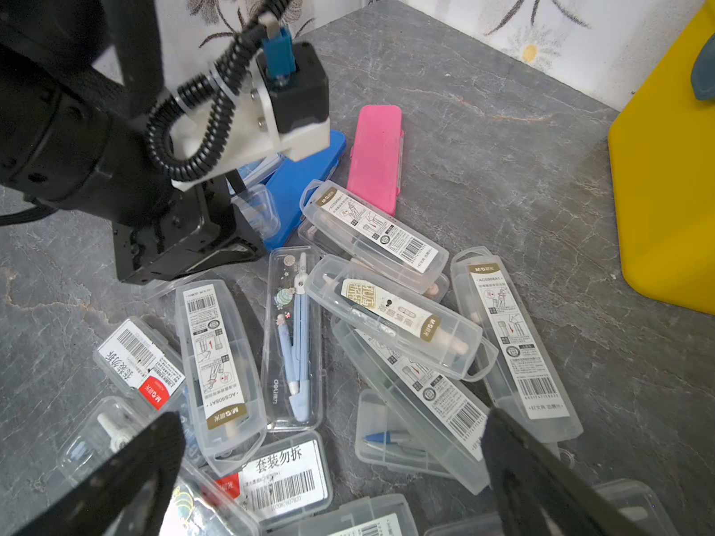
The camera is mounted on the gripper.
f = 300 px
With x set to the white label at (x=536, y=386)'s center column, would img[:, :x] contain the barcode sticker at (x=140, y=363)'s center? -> yes
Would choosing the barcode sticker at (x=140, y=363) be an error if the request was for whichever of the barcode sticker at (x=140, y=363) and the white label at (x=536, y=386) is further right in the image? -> yes
